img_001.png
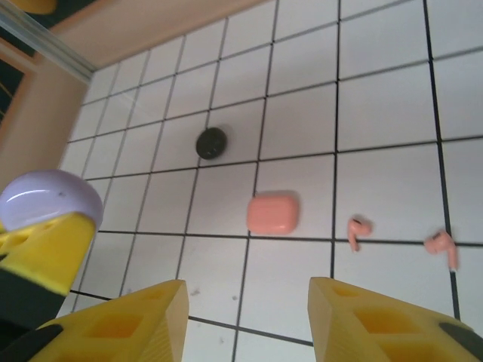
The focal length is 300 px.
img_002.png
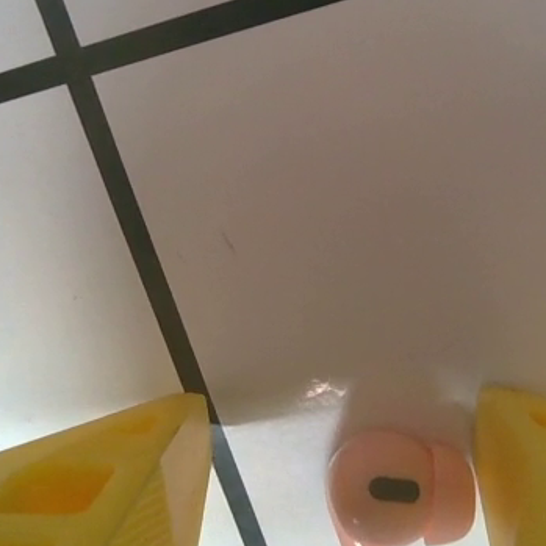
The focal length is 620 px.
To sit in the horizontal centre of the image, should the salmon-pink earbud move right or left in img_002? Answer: Left.
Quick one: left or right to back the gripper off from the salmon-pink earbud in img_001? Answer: Left.
